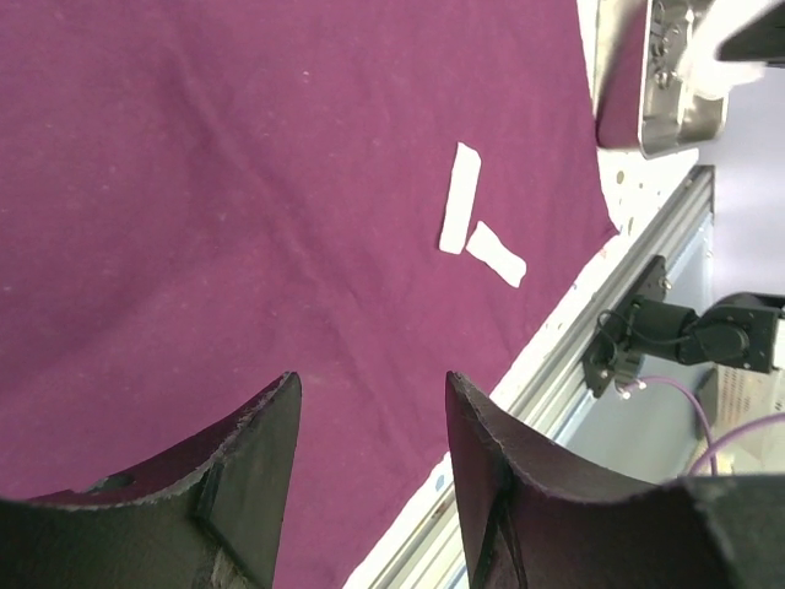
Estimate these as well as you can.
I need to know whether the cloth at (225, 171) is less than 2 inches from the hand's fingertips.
no

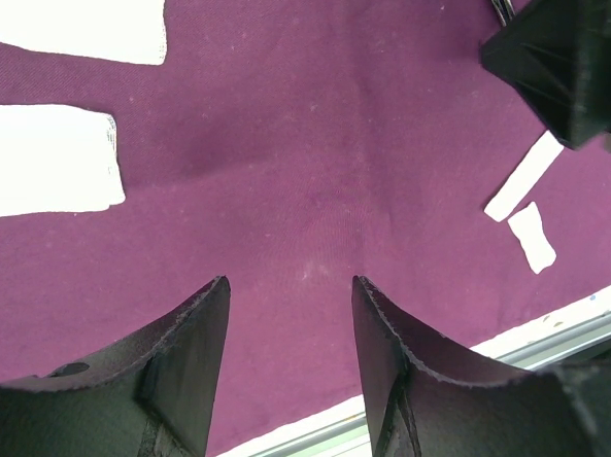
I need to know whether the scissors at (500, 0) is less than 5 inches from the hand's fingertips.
no

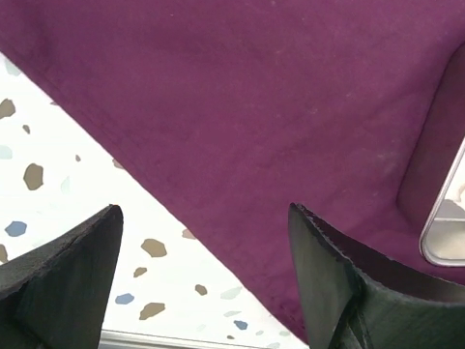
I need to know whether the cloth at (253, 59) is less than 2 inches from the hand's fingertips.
no

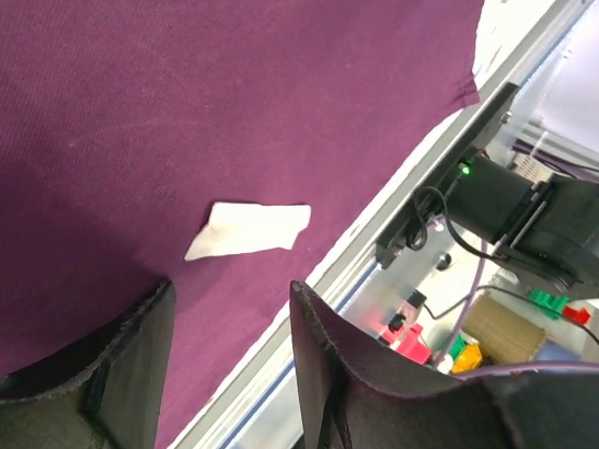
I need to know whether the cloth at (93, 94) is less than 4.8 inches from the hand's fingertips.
yes

